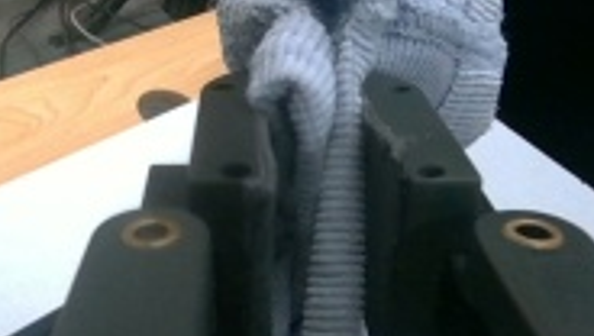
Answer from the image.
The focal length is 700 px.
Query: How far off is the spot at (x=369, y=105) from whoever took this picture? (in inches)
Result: The camera is 4.0 inches from the spot at (x=369, y=105).
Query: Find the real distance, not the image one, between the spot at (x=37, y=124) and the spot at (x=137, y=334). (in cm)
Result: Around 45.0 centimetres, point to point.
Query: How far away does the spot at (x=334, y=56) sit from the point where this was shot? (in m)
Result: I'd say 0.106 metres.
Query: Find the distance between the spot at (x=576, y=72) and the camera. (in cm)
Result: 119.8 centimetres.
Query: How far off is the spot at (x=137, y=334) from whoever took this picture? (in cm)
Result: Approximately 6.2 centimetres.
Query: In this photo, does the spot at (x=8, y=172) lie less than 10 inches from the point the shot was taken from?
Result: no
